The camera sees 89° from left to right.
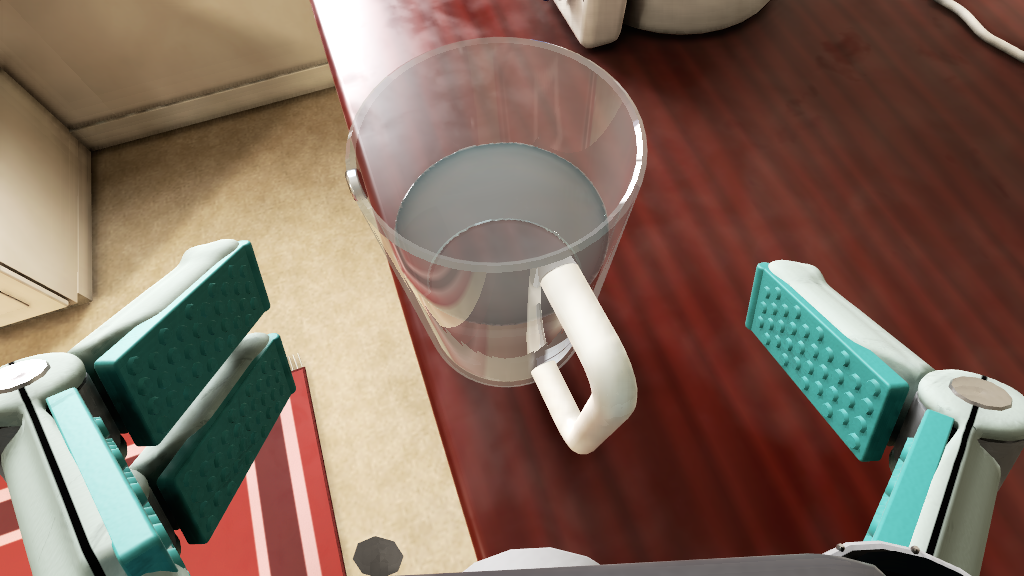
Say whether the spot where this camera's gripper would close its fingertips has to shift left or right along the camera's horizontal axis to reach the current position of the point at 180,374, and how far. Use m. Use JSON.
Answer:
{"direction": "left", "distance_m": 0.060}

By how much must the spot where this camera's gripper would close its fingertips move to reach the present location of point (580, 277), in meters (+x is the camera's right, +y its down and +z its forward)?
(0.018, -0.007, 0.009)

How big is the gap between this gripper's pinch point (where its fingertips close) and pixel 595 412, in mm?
39

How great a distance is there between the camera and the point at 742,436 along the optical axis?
24.3 centimetres

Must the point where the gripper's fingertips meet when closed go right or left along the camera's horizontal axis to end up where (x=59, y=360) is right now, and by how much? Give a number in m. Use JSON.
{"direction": "left", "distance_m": 0.070}

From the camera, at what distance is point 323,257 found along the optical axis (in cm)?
137.3

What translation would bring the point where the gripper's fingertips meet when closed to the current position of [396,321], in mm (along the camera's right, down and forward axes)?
(-286, 78, 1157)

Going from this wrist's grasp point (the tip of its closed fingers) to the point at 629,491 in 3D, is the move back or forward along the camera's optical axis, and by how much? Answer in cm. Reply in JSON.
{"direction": "forward", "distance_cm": 10.1}

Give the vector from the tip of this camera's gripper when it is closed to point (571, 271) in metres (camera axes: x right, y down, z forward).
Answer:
(0.016, -0.009, 0.009)

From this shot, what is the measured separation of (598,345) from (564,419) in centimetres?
9.4

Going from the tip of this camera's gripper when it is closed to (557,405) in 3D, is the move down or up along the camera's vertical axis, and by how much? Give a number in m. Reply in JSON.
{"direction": "down", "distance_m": 0.045}

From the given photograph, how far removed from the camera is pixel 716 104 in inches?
13.15

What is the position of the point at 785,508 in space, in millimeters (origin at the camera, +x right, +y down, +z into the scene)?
(121, 97, 229)

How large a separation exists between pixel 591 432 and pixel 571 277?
0.054 meters

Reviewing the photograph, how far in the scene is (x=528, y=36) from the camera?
0.365 meters

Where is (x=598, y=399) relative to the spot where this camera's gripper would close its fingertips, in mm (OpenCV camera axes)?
(22, 25, 3)

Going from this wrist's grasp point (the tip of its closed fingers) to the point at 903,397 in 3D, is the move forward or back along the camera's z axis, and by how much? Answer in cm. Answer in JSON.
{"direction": "back", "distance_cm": 4.5}

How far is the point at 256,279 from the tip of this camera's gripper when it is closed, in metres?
0.062

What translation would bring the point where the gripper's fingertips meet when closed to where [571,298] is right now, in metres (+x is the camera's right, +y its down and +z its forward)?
(0.015, -0.002, 0.005)
